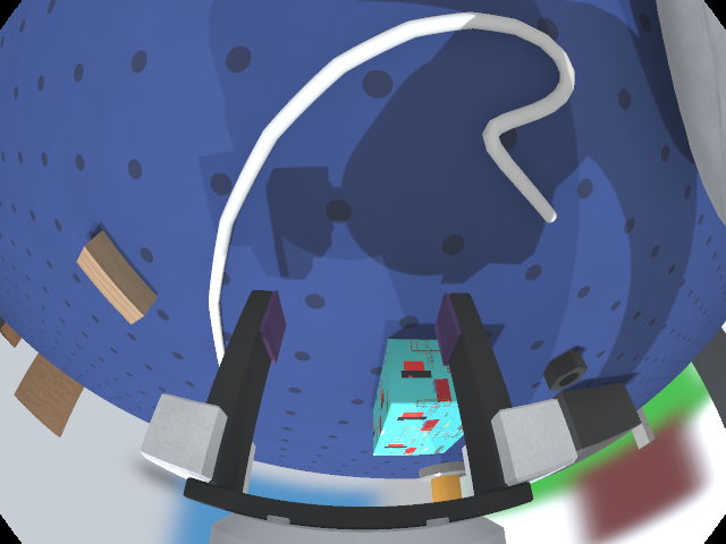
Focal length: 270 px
The block at pixel x=116, y=278 sits 111 mm from the camera.
Comparing the point at x=453, y=222 and the nut at pixel x=563, y=368, the more distant object is the nut at pixel x=563, y=368.
From the box at pixel x=415, y=401 to the block at pixel x=116, y=278 it is 177 mm.
Comparing the box at pixel x=415, y=401 with the point at x=533, y=78, the nearer to the camera is the point at x=533, y=78.
Looking through the camera, the point at x=525, y=275 is about 121 mm away.
Comparing the point at x=386, y=217 with the point at x=326, y=359, the object at greater depth is the point at x=326, y=359.
From where the picture was taken, the point at x=558, y=77 is about 65 mm away.
